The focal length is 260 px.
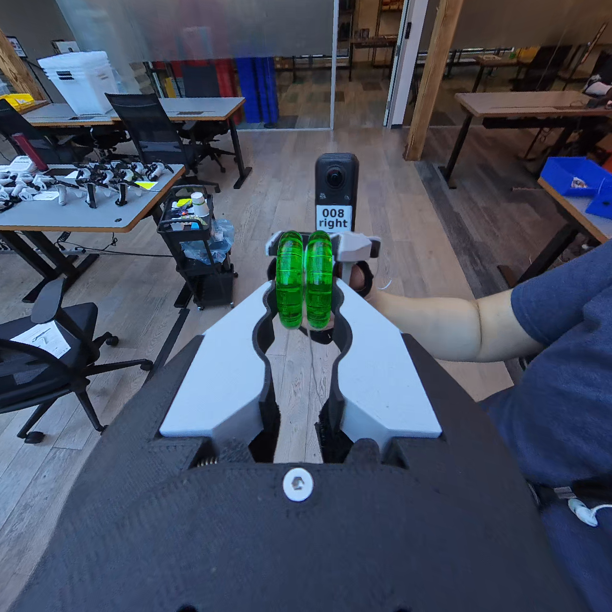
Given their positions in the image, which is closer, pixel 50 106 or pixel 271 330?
pixel 271 330

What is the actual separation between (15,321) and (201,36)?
4.534m

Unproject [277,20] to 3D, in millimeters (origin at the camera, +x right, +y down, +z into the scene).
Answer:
(-385, -3844, 3461)

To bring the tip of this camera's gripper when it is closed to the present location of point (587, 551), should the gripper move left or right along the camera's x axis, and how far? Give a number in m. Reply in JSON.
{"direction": "right", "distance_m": 0.249}

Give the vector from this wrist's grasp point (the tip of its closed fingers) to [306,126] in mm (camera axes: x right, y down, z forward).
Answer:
(15, -3152, 4366)

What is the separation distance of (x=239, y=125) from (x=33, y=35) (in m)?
4.383

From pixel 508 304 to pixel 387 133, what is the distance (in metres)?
4.809

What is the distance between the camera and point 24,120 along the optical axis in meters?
2.297

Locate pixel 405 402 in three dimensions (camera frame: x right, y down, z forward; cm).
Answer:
(2.7, 2.6, 7.0)

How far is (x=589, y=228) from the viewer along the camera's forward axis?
1294mm

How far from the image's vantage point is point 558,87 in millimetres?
3845

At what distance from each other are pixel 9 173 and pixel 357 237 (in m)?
2.728

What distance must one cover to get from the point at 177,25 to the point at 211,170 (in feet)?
6.925

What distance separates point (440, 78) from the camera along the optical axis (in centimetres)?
277.3

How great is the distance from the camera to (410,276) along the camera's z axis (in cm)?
204.5

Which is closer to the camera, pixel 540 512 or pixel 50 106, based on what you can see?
pixel 540 512

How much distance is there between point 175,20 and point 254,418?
5.539m

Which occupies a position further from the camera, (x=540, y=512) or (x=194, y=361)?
(x=540, y=512)

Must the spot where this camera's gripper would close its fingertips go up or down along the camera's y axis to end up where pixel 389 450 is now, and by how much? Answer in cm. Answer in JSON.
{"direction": "down", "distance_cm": 5.0}

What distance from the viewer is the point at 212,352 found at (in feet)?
0.285

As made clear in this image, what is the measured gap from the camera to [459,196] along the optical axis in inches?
110.09

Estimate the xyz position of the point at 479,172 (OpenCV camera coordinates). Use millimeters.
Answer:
(2143, -1647, 3170)

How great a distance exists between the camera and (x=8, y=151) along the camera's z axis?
3987mm

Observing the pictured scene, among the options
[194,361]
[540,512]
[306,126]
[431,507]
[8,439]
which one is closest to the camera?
[431,507]

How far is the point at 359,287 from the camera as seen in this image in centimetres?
22.0

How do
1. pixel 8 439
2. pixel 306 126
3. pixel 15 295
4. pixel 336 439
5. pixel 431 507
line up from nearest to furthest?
pixel 431 507
pixel 336 439
pixel 8 439
pixel 15 295
pixel 306 126

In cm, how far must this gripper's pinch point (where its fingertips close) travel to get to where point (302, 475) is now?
11.2
